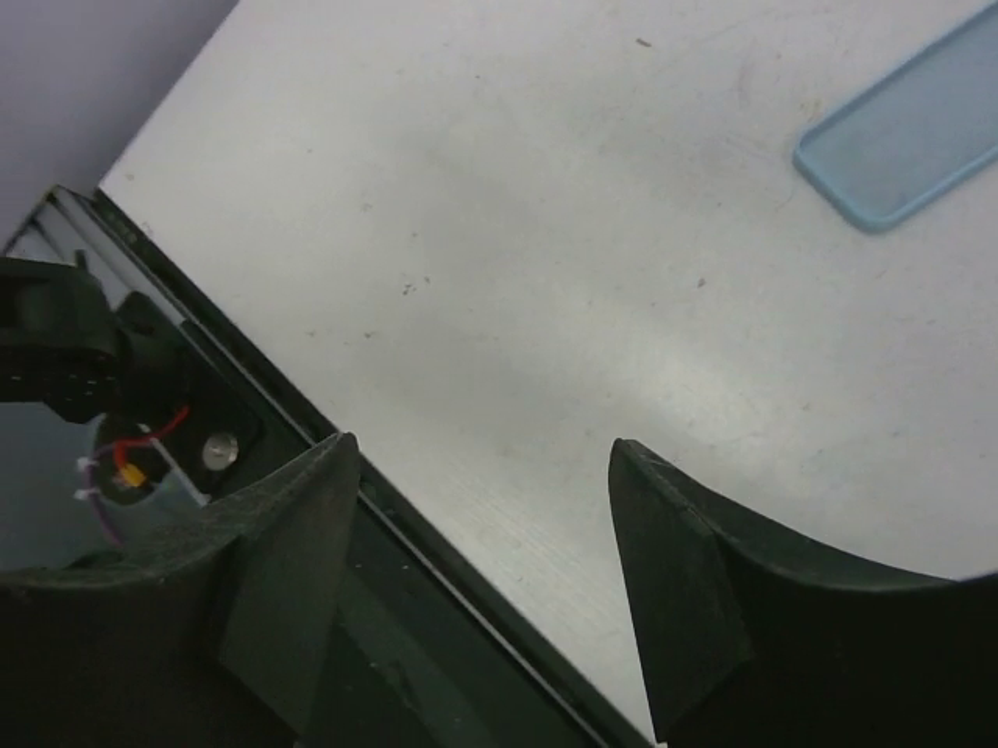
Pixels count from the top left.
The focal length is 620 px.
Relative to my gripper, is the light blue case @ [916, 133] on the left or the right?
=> Right
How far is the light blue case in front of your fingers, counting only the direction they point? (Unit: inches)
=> 10 in
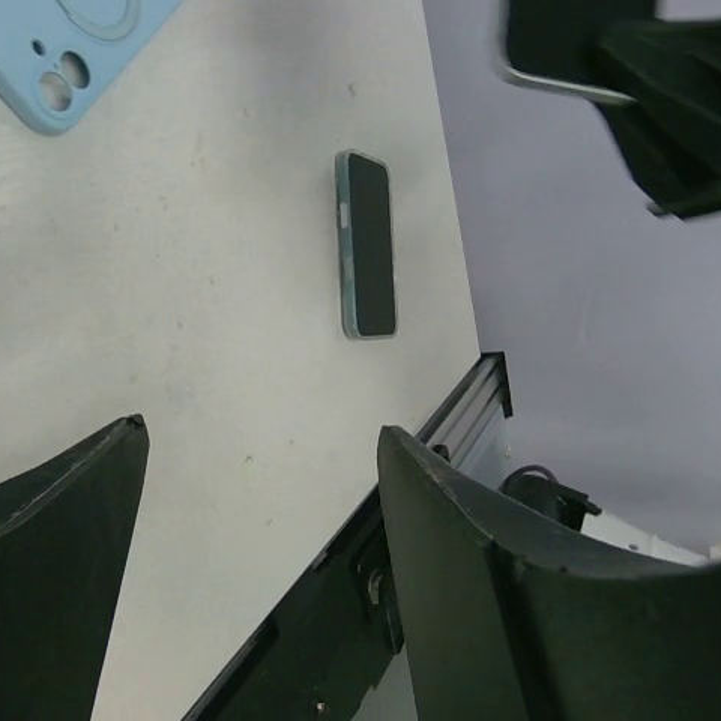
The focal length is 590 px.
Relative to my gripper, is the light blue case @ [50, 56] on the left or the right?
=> Left
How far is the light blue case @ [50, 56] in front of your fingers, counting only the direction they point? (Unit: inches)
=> 8 in
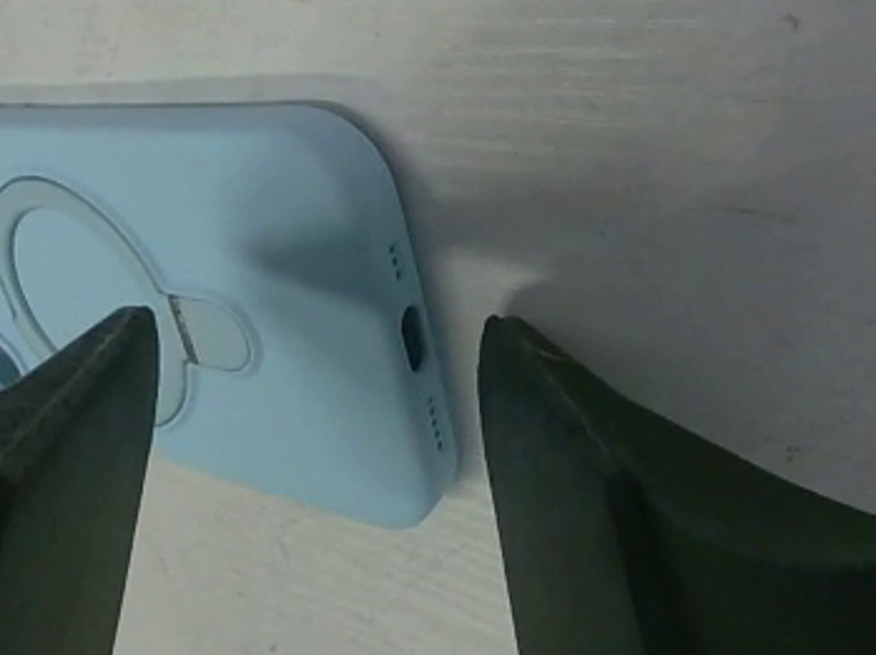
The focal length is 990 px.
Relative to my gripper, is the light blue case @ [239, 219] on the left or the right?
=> Left
